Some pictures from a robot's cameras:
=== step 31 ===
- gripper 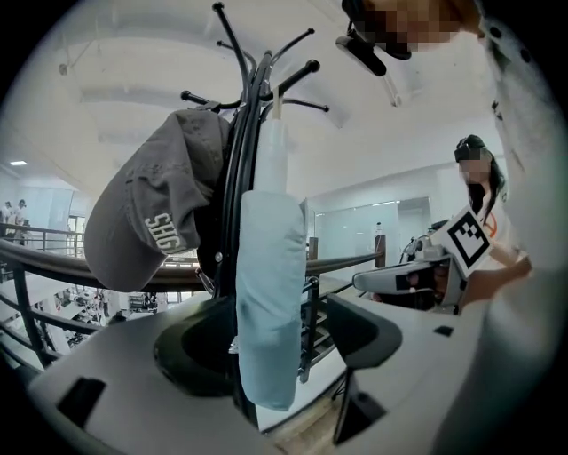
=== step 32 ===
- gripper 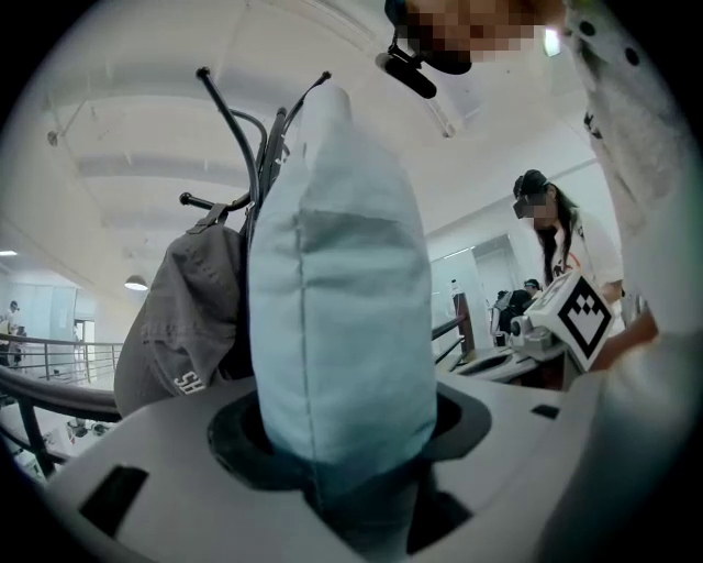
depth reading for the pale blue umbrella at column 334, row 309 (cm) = 6.1
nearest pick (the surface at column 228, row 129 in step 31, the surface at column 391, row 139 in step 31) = surface at column 228, row 129 in step 31
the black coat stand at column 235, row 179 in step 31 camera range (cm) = 15.8
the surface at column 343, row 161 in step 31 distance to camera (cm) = 229.7
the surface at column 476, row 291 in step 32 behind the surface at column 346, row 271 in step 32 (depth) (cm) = 317.6
